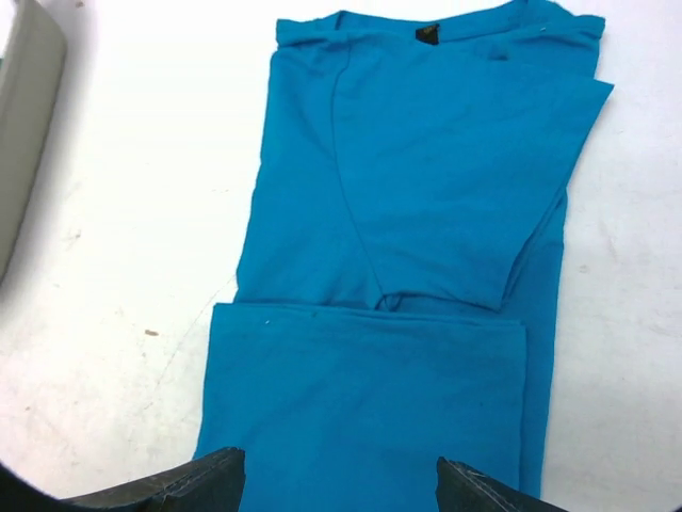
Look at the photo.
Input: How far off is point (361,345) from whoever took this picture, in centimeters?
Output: Estimated at 25.5cm.
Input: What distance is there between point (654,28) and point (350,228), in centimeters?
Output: approx 22.2cm
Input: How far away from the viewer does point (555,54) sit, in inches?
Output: Close to 10.3in.
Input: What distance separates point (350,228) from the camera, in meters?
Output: Its depth is about 0.276m.
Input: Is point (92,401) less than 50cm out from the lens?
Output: Yes.
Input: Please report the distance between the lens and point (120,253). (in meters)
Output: About 0.328m.
